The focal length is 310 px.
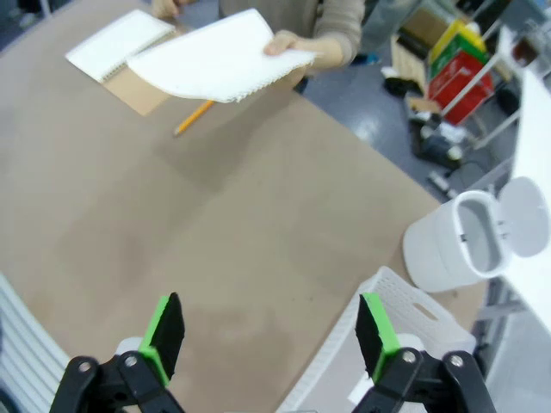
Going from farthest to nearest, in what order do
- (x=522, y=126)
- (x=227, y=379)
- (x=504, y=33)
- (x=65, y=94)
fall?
(x=504, y=33) → (x=522, y=126) → (x=65, y=94) → (x=227, y=379)

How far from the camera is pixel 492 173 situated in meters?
1.37

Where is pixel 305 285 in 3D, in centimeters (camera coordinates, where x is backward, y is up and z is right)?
(-44.7, -10.4, 4.3)

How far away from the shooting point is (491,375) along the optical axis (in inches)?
47.86

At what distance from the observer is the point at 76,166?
1.424ft

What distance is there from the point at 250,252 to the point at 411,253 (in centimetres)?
25.6

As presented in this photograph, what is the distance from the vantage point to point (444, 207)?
1.354 ft

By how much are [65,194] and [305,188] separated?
1.276ft

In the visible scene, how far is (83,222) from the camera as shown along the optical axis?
0.41 m

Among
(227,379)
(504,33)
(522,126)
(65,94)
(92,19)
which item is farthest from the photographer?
(504,33)

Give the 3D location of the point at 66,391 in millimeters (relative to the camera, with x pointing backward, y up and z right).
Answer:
(-68, -54, -63)

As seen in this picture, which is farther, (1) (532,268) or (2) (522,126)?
(2) (522,126)

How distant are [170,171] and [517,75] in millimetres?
1912

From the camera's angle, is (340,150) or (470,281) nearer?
(470,281)

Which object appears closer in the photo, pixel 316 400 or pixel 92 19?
pixel 316 400

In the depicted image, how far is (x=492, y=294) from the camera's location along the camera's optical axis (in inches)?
62.55

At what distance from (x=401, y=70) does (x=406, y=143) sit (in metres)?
0.69

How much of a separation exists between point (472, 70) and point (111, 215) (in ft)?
7.36

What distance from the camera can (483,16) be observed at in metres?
2.44

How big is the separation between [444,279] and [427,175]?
4.977 feet

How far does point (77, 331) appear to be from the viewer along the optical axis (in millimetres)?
355

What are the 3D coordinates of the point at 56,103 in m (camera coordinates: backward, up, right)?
(-0.463, 0.208, -0.414)

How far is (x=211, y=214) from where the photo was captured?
0.46 m
